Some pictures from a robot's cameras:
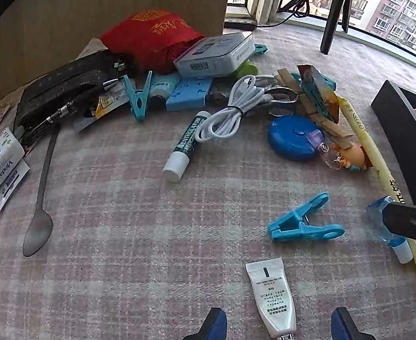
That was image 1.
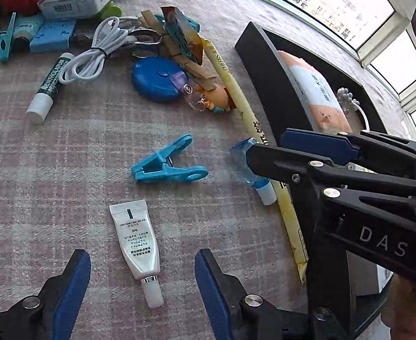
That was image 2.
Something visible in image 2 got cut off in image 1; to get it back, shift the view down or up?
Down
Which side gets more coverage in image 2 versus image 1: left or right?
Right
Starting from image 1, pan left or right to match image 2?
Right
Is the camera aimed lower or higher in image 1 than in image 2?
Higher
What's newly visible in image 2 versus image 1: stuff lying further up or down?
Down
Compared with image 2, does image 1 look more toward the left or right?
Left
